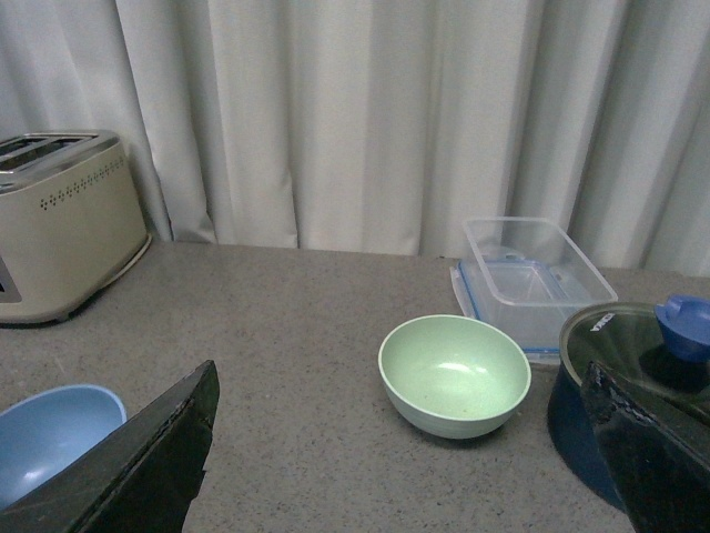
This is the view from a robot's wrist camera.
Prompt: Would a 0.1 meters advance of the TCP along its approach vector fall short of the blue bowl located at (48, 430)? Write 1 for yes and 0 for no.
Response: 1

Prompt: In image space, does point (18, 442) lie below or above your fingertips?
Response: below

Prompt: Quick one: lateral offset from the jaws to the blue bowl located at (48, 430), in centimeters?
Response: left by 24.5

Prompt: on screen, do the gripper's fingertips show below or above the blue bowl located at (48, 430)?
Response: above

